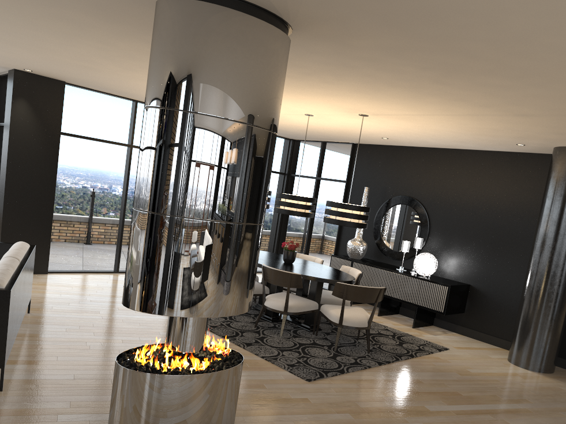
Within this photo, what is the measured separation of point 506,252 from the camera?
715cm

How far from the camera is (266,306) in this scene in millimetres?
6060

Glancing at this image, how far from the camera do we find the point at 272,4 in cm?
297

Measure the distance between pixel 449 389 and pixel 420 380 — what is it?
11.5 inches

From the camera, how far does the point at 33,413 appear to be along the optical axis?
3.32 meters

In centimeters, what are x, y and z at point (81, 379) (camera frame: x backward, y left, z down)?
(-397, 161, 133)

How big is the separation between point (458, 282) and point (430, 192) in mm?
1489

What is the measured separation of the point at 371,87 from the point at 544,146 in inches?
118

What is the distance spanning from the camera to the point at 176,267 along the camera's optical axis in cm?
296

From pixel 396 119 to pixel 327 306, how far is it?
2.35 meters

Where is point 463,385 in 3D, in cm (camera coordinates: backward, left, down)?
(-521, -190, 182)

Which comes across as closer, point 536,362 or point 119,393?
point 119,393

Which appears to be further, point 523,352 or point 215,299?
point 523,352

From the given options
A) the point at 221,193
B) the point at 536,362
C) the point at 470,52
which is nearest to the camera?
the point at 221,193

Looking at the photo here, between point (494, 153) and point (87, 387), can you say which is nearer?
point (87, 387)

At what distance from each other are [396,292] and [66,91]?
5.61 meters

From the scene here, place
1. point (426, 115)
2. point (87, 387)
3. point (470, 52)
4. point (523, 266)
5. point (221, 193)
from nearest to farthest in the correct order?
point (221, 193), point (470, 52), point (87, 387), point (426, 115), point (523, 266)

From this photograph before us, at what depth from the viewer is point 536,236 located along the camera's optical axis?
6303mm

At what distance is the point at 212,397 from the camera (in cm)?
316

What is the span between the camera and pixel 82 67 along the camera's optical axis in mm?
5904

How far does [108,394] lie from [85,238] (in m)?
4.48

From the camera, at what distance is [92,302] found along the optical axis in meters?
6.23

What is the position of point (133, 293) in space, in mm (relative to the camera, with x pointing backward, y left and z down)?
(-2988, 885, 485)
